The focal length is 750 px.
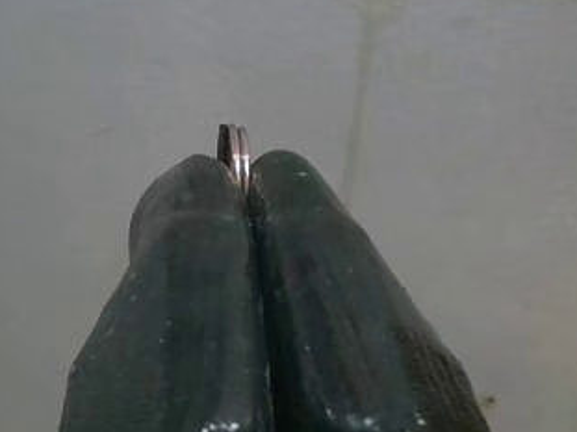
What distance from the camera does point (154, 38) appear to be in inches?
23.33

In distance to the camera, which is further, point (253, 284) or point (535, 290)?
point (535, 290)

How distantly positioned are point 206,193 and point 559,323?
1.875ft

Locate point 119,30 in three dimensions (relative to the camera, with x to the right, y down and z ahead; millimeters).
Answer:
(-140, -154, 599)

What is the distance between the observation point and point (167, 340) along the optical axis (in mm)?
62

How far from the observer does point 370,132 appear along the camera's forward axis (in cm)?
58.0

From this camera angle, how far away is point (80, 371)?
0.06 metres

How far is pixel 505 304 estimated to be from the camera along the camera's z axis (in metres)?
0.61

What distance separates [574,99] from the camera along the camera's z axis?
53.0 cm

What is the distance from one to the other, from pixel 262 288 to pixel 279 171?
0.073 ft

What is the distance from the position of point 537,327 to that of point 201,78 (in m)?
0.32

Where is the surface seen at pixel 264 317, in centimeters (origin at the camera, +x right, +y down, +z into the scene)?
(-0.2, 0.9, 7.0)

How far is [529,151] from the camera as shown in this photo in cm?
55.4

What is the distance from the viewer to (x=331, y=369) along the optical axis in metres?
0.06

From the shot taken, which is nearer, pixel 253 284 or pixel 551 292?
pixel 253 284

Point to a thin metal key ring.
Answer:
[230, 149]

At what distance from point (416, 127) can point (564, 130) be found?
9.8 centimetres

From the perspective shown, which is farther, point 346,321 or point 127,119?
point 127,119
